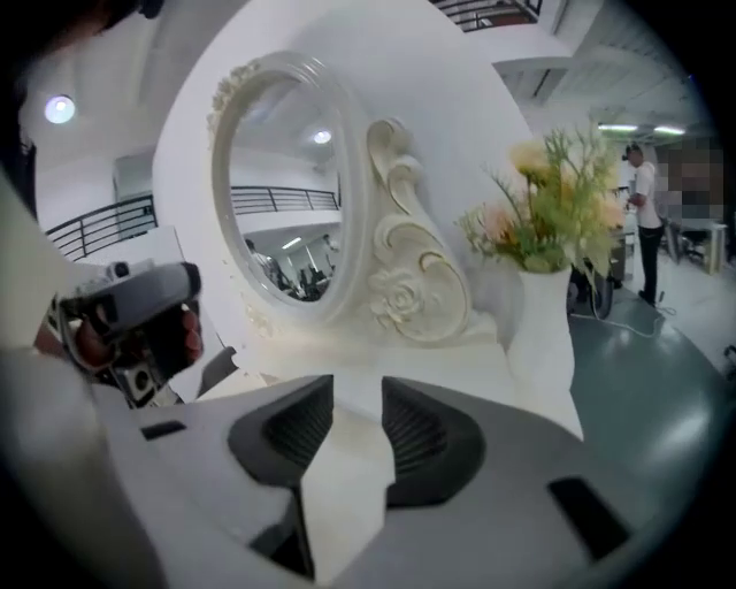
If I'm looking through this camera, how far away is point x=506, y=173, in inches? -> 6.0in.
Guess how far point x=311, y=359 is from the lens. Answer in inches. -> 14.5in.
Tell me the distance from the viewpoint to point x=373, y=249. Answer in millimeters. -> 241mm.
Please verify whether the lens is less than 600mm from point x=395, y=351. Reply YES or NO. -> YES.
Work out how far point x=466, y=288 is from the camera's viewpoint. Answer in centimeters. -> 20.3cm.
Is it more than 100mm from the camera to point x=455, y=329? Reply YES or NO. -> YES.
